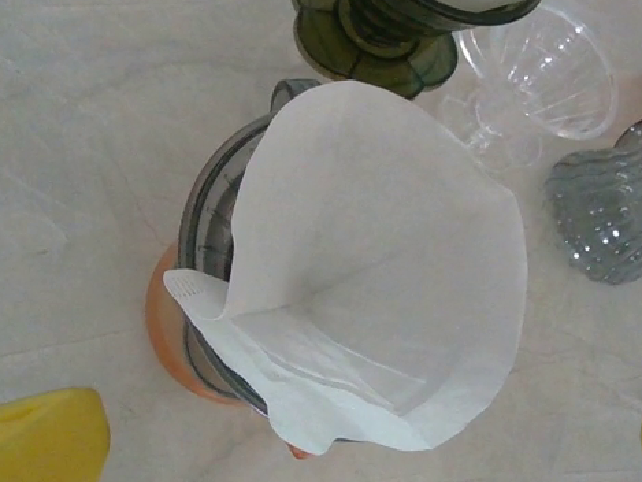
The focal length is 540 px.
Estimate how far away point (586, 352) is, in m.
0.40
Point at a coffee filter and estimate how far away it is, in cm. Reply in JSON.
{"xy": [378, 281], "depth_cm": 20.4}
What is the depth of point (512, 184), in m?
0.42
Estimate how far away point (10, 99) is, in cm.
29.4
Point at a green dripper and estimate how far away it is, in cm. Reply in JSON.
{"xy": [366, 21], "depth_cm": 25.6}
